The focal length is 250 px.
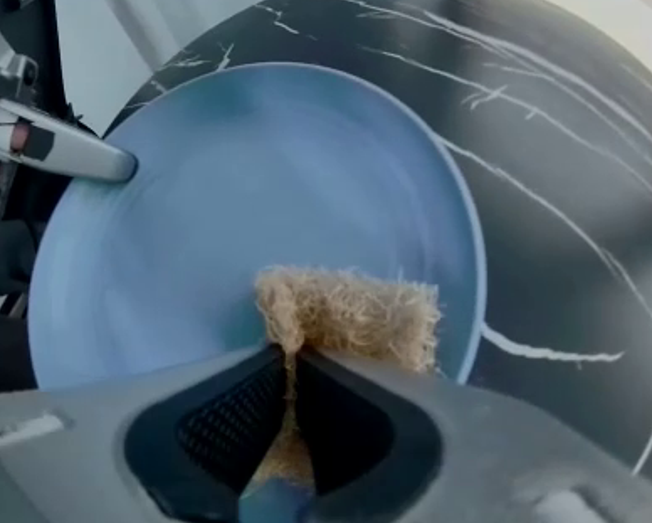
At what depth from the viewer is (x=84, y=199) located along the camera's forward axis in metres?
0.132

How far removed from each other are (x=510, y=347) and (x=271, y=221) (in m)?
0.143

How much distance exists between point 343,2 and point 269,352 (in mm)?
355

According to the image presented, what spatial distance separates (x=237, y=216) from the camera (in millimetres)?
144

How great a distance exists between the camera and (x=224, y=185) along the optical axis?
14.9cm

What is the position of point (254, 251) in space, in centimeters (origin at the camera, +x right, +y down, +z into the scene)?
(-4.0, -0.5, 13.8)

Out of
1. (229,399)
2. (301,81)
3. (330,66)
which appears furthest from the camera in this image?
(330,66)

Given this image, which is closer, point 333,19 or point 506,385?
point 506,385

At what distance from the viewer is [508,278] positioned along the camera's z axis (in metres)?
0.124

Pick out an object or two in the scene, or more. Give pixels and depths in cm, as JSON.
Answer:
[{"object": "plate", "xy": [244, 182], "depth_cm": 14.8}]

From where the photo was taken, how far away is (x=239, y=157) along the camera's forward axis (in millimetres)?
151

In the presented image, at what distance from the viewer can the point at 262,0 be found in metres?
0.227

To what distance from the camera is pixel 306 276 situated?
0.115m

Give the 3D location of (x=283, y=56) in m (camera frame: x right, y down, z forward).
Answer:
(-0.035, -0.187, 0.184)

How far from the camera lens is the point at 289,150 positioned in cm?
14.6

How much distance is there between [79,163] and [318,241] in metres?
0.162

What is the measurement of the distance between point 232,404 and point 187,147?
0.167 meters

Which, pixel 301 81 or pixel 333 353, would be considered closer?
pixel 333 353
